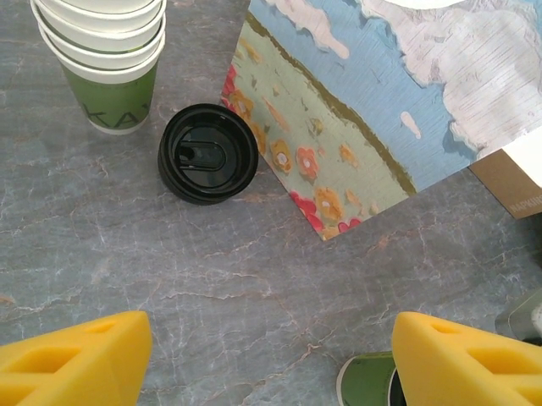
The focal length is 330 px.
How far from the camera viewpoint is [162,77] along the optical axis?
382mm

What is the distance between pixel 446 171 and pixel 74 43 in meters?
0.260

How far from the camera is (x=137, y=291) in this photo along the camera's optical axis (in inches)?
11.69

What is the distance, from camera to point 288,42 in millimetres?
272

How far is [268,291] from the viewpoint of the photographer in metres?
0.334

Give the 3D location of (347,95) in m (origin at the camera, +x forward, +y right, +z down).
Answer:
(0.252, 0.061, -0.083)

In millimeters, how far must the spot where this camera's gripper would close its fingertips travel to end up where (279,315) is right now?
248

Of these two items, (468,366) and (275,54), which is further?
(275,54)

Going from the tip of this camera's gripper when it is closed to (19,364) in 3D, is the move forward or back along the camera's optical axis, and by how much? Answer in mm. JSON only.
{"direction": "back", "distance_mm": 27}

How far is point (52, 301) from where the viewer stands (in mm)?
274

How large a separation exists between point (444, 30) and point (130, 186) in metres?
0.285

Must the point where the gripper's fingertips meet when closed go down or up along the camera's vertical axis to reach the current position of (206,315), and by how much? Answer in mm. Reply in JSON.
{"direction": "down", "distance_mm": 69}

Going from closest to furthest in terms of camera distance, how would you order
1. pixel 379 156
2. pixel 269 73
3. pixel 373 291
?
pixel 379 156 → pixel 269 73 → pixel 373 291

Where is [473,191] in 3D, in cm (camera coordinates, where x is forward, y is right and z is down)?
(48.1, 30.1, -1.8)

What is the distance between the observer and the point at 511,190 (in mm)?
467

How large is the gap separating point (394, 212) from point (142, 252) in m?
0.300

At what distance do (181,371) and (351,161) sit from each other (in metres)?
0.233

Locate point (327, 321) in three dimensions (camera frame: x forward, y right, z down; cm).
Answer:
(34.3, 6.2, 12.2)

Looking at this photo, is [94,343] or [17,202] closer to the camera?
[94,343]

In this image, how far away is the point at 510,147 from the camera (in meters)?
0.455

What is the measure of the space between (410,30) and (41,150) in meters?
0.324

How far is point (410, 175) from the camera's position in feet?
0.791

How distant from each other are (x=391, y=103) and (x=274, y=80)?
0.124 metres

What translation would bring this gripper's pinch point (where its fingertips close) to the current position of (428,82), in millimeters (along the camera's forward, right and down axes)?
(104, 96, -107)

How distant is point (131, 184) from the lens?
1.077ft

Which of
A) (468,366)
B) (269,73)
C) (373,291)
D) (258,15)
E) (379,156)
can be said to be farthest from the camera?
(373,291)

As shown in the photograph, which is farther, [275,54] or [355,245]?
[355,245]
